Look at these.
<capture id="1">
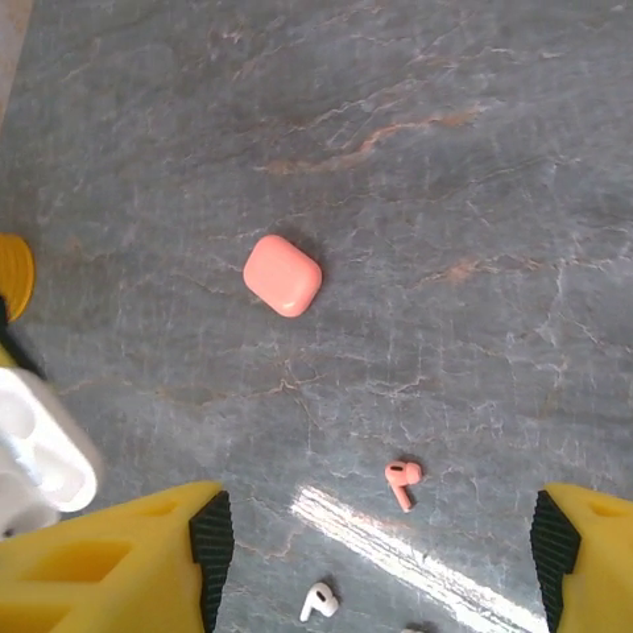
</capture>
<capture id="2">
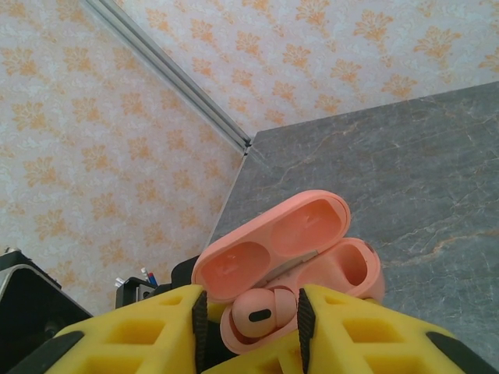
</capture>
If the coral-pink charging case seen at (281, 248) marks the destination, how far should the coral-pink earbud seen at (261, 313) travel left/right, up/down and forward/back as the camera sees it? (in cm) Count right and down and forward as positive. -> +1, -2, +1
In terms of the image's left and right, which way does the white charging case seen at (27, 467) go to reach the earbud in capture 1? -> right
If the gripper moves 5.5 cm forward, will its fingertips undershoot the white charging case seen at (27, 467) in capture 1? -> yes
